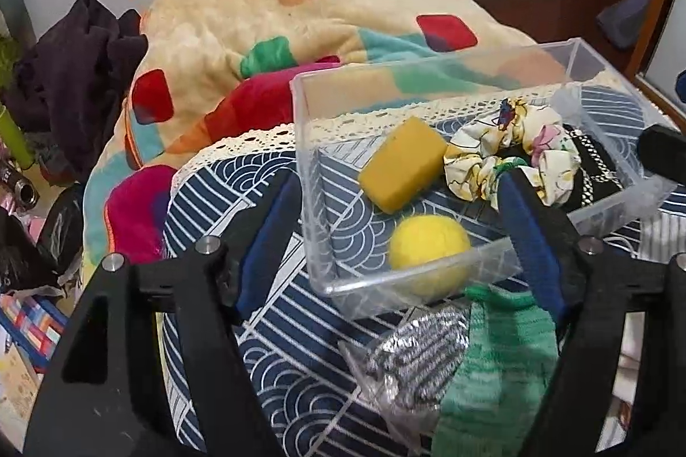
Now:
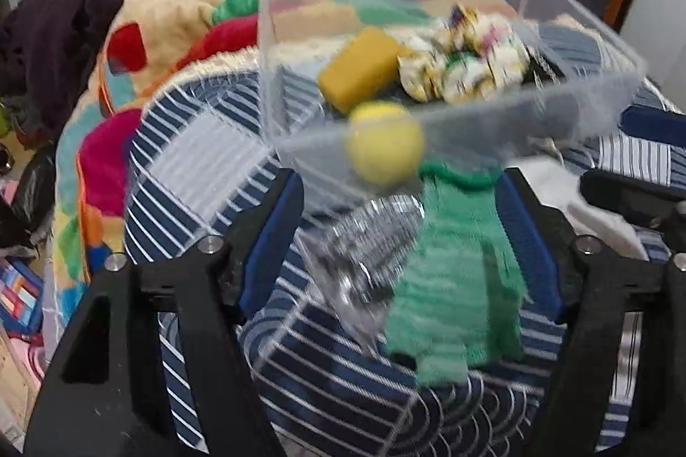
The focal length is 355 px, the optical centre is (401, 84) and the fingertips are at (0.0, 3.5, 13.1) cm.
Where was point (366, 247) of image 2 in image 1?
[413, 364]
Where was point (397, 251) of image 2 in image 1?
[443, 367]
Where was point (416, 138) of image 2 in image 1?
[463, 252]
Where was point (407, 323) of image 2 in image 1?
[451, 439]
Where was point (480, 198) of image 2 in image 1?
[524, 317]
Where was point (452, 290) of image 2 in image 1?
[493, 409]
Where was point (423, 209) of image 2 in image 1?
[470, 328]
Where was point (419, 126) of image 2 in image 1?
[466, 240]
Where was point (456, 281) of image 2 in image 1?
[498, 400]
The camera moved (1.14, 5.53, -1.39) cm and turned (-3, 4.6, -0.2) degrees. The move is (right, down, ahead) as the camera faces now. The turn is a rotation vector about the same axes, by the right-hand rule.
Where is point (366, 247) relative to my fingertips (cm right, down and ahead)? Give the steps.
Match in image 1: (413, 364)
Lens distortion: too large to triangulate
Estimated depth ≈ 16.2 cm
Right of the camera ≈ -1.7 cm
Down from the camera ≈ 8.1 cm
From the fingertips = (right, down, depth) - fingertips = (-1.7, 8.1, 16.2) - (0.0, 3.5, 13.1) = (-1.7, 4.6, 3.1) cm
Would the fingertips close on that exact spot? no
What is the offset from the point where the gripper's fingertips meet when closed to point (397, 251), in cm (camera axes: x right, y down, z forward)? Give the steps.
Match in image 1: (443, 367)
Lens distortion: too large to triangulate
Estimated depth ≈ 16.0 cm
Right of the camera ≈ -0.2 cm
Down from the camera ≈ 8.2 cm
From the fingertips = (right, down, depth) - fingertips = (-0.2, 8.2, 16.0) - (0.0, 3.5, 13.1) = (-0.2, 4.7, 2.9) cm
Would the fingertips close on that exact spot? no
